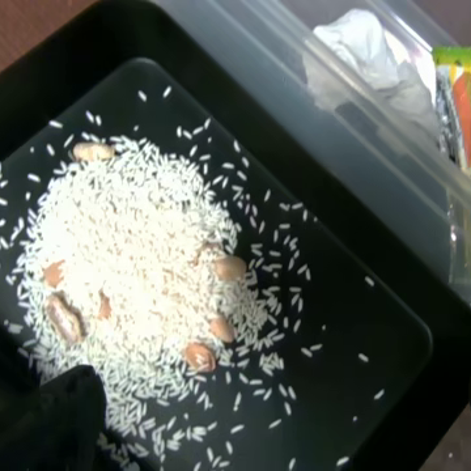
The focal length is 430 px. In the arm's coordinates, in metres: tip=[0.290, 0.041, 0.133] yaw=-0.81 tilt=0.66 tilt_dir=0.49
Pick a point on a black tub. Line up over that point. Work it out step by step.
Black tub: pixel (122, 32)
Spot straight below the gripper: (230, 342)
Error right in the picture ≈ -0.065 m
Error up in the picture ≈ 0.164 m
Picture right, in the arm's axes = (cos(yaw), sin(yaw)) = (cos(-0.81), sin(-0.81)) = (0.689, -0.724)
Picture up, in the arm's axes = (-sin(yaw), cos(yaw)) = (0.724, 0.689)
Move = error right × picture right + error up × picture up = -0.065 × (0.689, -0.724) + 0.164 × (0.724, 0.689) = (0.074, 0.160) m
Goal = tip + move = (0.290, 0.041) + (0.074, 0.160) = (0.364, 0.201) m
Distance to move = √(0.074² + 0.160²) = 0.176 m
Lined up to begin with (within 0.02 m)? 0.176 ≥ 0.02, so no
